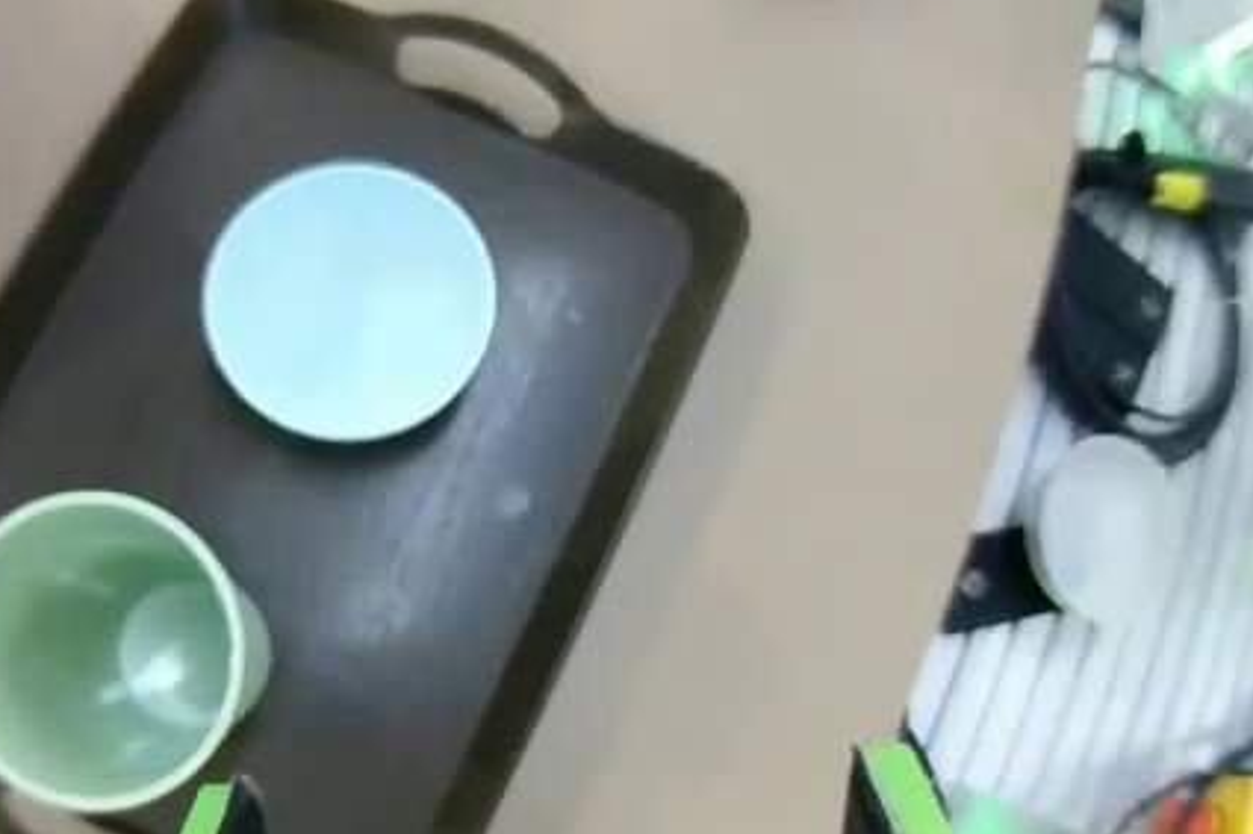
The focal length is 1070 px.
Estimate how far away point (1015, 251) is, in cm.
51.0
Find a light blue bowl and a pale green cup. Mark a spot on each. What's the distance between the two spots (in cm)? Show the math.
Light blue bowl: pixel (352, 305), depth ≈ 41.4 cm
Pale green cup: pixel (104, 655), depth ≈ 41.1 cm
Gap across the image ≈ 17.3 cm
Depth gap = 41.4 − 41.1 = 0.3 cm
Straight-line distance = √(gap across the image² + depth gap²) = √(17.3² + 0.3²) = 17.3 cm
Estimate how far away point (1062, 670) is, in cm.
61.6
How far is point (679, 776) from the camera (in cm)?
44.4
